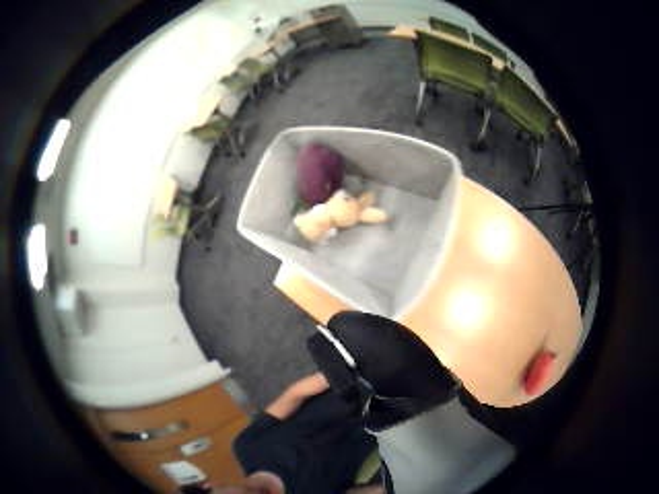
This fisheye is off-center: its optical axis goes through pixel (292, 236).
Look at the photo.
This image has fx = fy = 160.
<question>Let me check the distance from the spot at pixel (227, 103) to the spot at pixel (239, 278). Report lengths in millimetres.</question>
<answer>2899 mm.</answer>
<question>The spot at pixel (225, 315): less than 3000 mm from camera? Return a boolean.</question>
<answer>True</answer>
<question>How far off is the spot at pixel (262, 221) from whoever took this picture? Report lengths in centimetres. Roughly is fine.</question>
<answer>37 cm.</answer>
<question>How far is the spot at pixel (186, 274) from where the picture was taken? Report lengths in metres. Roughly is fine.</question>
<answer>2.50 m.</answer>
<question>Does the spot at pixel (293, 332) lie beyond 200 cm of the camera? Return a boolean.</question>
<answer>False</answer>
